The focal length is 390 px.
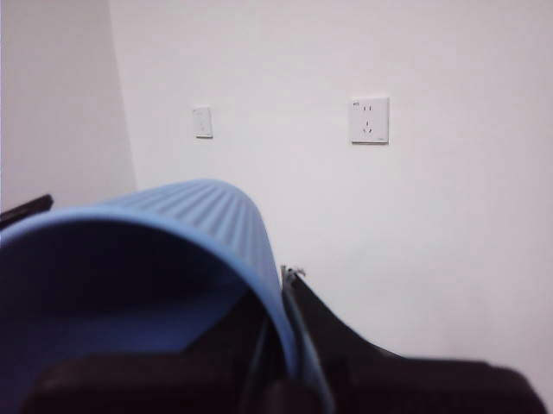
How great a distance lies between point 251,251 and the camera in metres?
0.108

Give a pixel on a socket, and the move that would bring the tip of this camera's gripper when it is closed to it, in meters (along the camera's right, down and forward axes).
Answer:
(370, 119), offset (0.166, -0.192, 0.612)

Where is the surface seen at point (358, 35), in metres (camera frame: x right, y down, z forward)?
(0.139, -0.317, 0.727)

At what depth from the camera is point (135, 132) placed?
1134 millimetres

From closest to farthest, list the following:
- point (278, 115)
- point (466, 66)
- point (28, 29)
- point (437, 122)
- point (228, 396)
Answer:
point (228, 396) → point (466, 66) → point (437, 122) → point (278, 115) → point (28, 29)

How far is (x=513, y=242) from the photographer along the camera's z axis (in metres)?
0.655

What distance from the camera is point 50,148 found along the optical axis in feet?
3.509

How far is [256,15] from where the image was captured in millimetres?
846

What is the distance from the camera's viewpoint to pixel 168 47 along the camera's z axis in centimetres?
99.6

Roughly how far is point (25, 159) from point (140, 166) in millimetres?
289

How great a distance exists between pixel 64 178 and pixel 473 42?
1054mm

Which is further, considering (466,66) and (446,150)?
(446,150)

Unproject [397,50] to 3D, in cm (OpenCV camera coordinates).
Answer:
(20.2, -27.5, 69.1)

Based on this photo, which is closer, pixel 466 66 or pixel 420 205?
pixel 466 66

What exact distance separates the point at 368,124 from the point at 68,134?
2.719 ft

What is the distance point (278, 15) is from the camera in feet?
2.675

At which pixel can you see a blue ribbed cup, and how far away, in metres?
(186,221), 0.095 metres

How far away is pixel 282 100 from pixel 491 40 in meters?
0.420

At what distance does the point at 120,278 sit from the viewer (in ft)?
0.545
